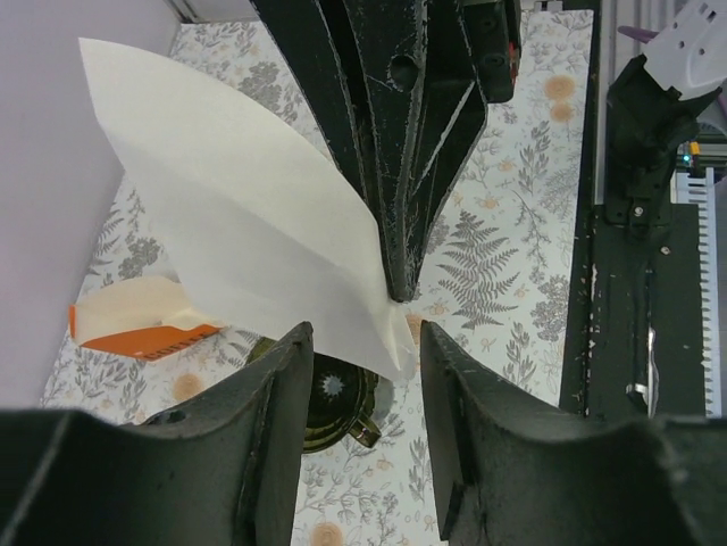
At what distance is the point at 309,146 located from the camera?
0.140 m

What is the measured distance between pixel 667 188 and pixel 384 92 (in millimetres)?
532

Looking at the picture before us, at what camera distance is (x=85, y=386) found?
63.9cm

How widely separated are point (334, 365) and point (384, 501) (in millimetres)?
194

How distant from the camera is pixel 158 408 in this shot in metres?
0.602

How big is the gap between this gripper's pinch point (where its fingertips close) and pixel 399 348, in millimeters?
25

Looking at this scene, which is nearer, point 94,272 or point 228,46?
point 94,272

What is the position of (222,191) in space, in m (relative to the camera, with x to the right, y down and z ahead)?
(-0.049, -0.027, 0.146)

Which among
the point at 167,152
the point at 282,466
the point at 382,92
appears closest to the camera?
the point at 282,466

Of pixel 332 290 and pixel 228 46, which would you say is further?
pixel 228 46

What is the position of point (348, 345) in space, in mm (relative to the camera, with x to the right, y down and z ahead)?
(-9, 28, 178)

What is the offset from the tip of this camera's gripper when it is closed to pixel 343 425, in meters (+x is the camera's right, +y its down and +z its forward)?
(-0.019, 0.100, 0.201)

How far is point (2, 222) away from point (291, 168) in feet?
2.092

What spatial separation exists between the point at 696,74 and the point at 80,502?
50.9cm

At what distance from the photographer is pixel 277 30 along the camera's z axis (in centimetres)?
12.0

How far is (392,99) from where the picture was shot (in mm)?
122

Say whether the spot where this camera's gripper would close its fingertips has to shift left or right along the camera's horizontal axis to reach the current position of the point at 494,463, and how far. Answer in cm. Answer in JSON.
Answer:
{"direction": "right", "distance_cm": 1.8}

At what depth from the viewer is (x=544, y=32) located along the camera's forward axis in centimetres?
63.8

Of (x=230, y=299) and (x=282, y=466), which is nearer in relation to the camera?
(x=282, y=466)

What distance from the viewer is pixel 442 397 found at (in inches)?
3.78

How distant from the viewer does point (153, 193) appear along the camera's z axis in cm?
15.6

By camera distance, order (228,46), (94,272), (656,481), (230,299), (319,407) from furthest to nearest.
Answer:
1. (228,46)
2. (94,272)
3. (319,407)
4. (230,299)
5. (656,481)

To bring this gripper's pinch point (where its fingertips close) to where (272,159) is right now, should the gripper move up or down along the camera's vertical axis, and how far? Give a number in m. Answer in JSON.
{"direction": "up", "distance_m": 0.056}

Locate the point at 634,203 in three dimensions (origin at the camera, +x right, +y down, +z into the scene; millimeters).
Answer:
(312, -84, 522)

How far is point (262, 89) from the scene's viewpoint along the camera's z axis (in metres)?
0.727

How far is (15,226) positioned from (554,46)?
2.591 ft

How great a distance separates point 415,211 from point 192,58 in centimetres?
80.0
